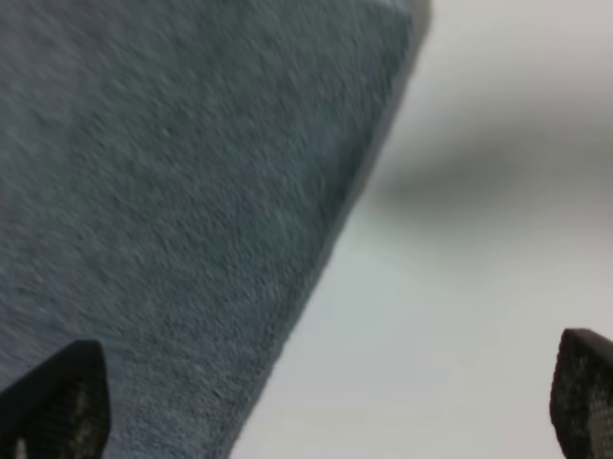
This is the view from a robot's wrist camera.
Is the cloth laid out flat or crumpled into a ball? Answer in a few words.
Laid out flat.
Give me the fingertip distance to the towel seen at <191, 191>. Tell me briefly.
Approximately 9.6cm.
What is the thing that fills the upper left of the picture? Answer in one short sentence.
It is a piece of dark grey-blue fabric, such as a towel or cloth.
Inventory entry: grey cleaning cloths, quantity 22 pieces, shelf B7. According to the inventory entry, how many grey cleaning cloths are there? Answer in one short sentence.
The entry lists 22 pieces.
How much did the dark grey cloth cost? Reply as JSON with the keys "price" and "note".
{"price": null, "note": "The price can't be told from the photo."}
